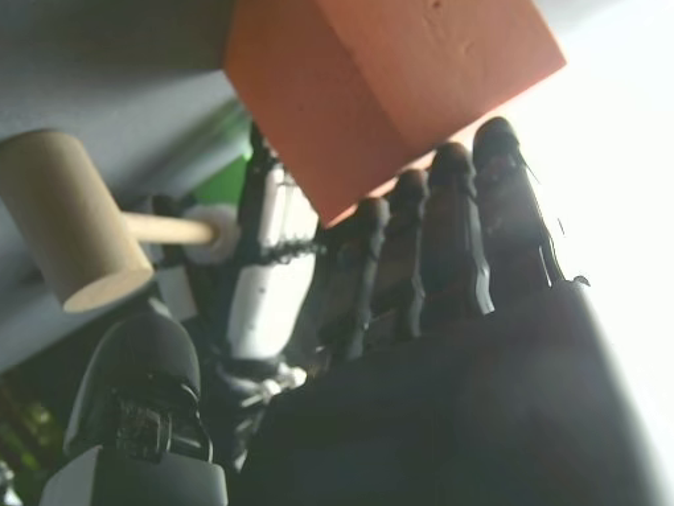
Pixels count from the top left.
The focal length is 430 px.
**Question:** What distance separates the surface at 324,156 from the camera?
[a] 4 in
[b] 8 in
**Answer:** [b] 8 in

**Question:** If I'm looking through this camera, how far away is the surface at 38,206?
[a] 16 in
[b] 8 in
[c] 11 in
**Answer:** [b] 8 in

**Question:** Is the separation between the surface at 328,140 and the camera under 3 in?
[a] No
[b] Yes
**Answer:** [a] No

**Question:** What distance separates the surface at 130,148 from the camera?
[a] 11 in
[b] 15 in
**Answer:** [a] 11 in

**Question:** What's the straight distance from the surface at 328,140 over to the surface at 38,206?
[a] 5 in
[b] 9 in
[c] 3 in
**Answer:** [a] 5 in

**Question:** Compute the depth of the surface at 423,65 in camera coordinates.
[a] 13 in
[b] 7 in
[c] 52 in
[d] 26 in
**Answer:** [b] 7 in

